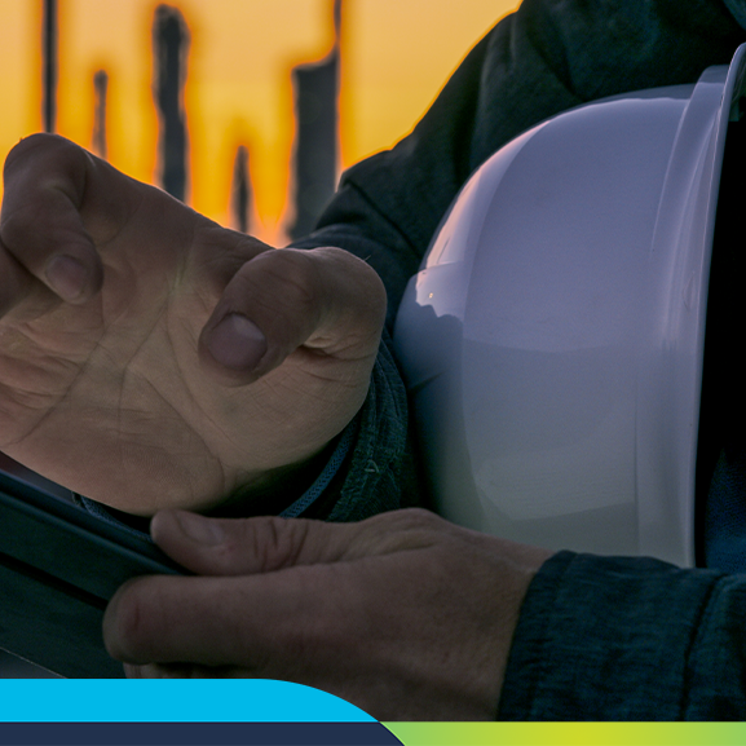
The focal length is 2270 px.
the white hard hat at 577,323 depth value (inches): 38.0
